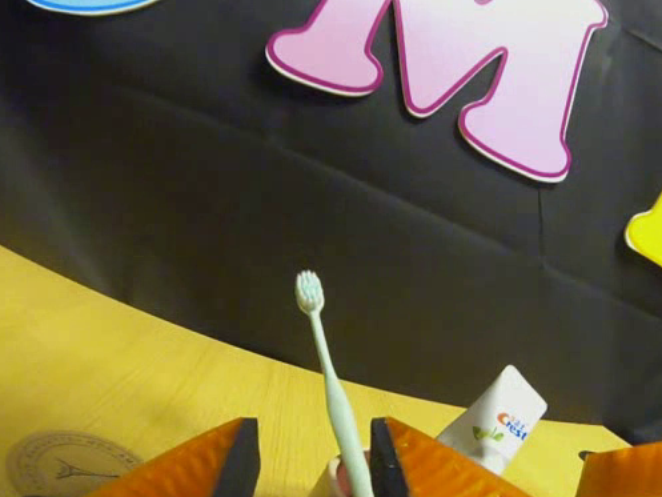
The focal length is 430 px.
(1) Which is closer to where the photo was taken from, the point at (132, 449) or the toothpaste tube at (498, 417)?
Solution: The toothpaste tube at (498, 417)
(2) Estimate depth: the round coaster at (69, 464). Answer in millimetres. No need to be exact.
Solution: 200 mm
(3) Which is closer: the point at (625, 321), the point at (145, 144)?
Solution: The point at (145, 144)
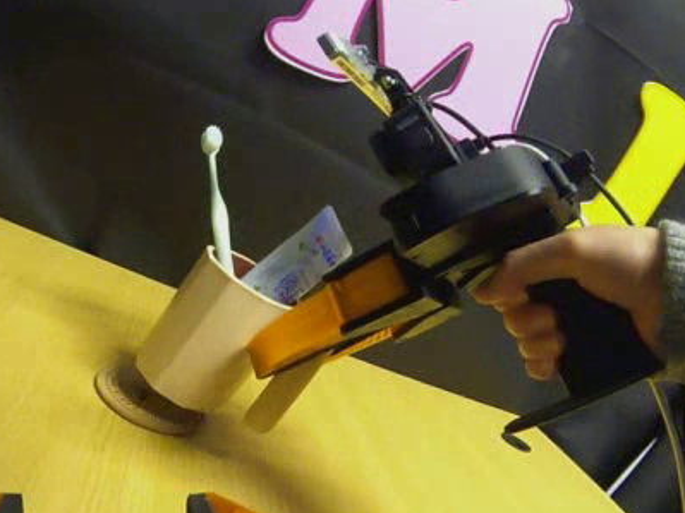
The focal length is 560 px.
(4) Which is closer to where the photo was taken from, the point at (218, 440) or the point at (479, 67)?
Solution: The point at (218, 440)
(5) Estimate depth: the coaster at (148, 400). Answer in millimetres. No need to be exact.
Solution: 367 mm
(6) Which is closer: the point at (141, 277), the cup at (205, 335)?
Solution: The cup at (205, 335)
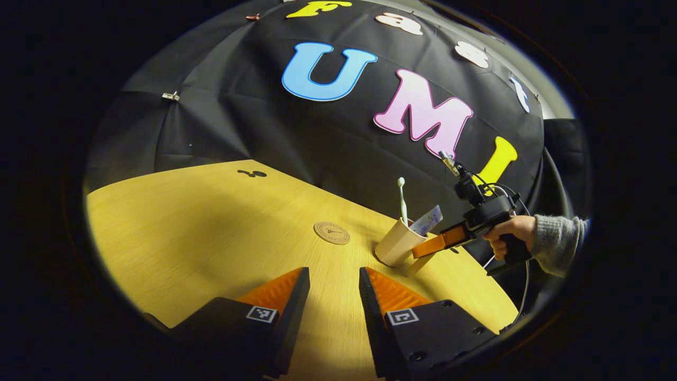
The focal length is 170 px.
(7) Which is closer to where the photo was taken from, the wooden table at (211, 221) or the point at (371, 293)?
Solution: The point at (371, 293)
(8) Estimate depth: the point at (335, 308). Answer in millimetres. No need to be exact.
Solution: 192 mm
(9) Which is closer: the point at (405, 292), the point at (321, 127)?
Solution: The point at (405, 292)
